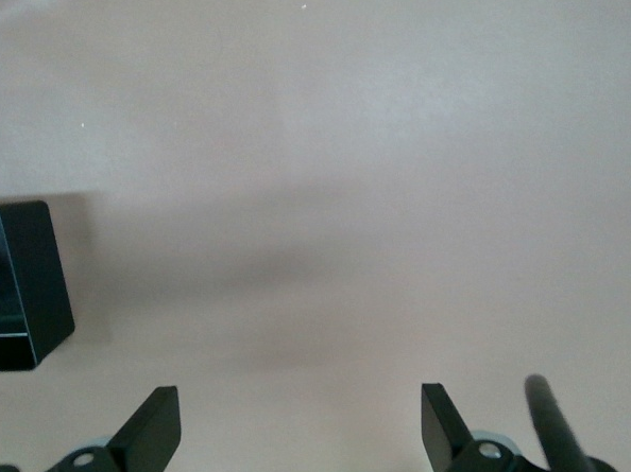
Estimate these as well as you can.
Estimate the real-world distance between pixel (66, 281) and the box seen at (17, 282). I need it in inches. 4.5 inches.
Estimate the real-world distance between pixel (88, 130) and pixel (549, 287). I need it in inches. 28.8 inches.
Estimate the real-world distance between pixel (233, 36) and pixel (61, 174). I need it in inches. 13.2 inches.
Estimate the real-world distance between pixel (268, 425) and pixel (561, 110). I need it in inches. 26.5 inches.
